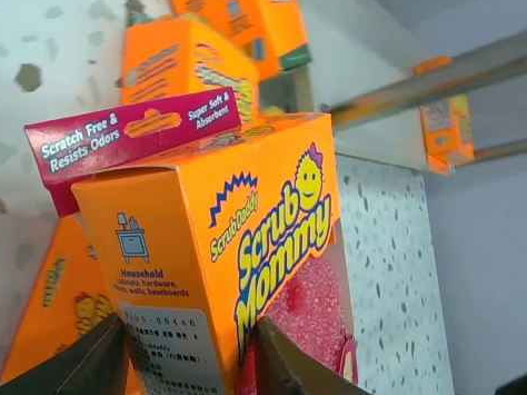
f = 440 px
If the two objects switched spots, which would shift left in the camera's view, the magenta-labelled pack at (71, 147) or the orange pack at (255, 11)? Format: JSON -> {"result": "the orange pack"}
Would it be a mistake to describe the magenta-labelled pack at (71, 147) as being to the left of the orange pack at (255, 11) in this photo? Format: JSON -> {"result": "no"}
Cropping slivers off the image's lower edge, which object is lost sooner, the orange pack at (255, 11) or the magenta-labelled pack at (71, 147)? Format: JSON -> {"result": "the magenta-labelled pack"}
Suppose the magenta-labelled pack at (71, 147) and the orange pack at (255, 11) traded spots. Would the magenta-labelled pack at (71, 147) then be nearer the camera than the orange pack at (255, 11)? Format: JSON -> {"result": "no"}
